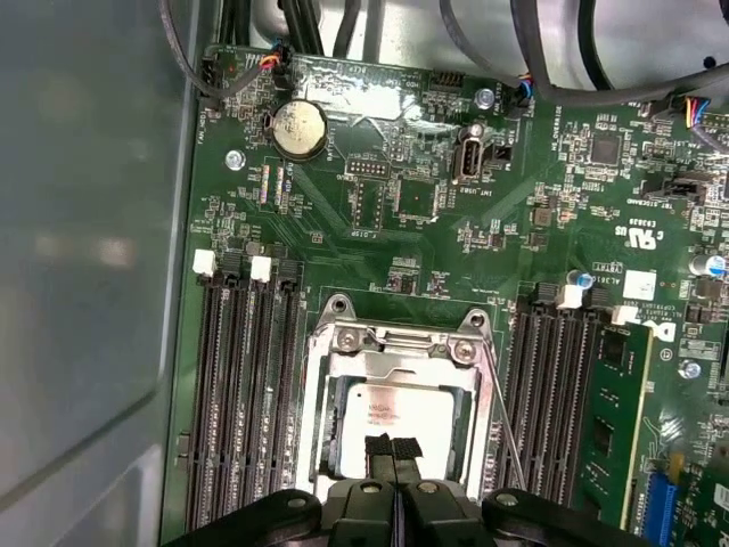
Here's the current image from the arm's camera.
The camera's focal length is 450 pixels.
Operator: Estimate depth: the spot at (311,408).
Robot: ~0.181 m
Operator: Along the viewing direction, how far away is the spot at (318,71)?
Robot: ~0.175 m
Operator: Tell me how far into the scene the spot at (166,472) sits, measured from the camera.
Robot: ~0.181 m
Operator: Work out whether the spot at (38,435) or the spot at (374,334) is the more distant one.
Robot: the spot at (374,334)
Operator: What's the depth to the spot at (640,347)?
Robot: ~0.155 m
Operator: How far into the scene is the spot at (207,416), counting from the camera?
Robot: ~0.178 m
Operator: What's the spatial distance between the spot at (311,408) and the spot at (374,334)?
Robot: ~0.040 m
